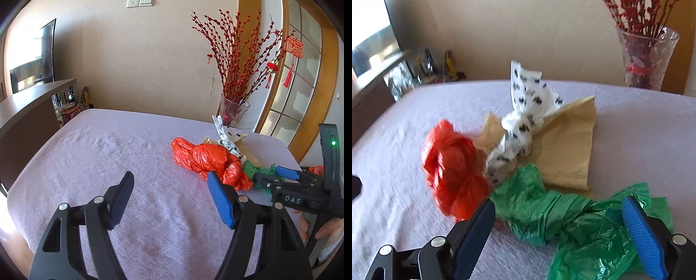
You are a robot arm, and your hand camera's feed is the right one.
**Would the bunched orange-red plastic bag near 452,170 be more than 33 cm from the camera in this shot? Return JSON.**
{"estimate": false}

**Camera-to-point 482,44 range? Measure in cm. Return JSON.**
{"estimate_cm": 90.3}

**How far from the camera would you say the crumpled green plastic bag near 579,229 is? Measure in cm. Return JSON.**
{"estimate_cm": 10.9}

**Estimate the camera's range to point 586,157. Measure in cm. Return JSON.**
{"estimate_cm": 16.2}

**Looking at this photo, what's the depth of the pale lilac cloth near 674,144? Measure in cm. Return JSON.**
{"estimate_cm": 15.4}

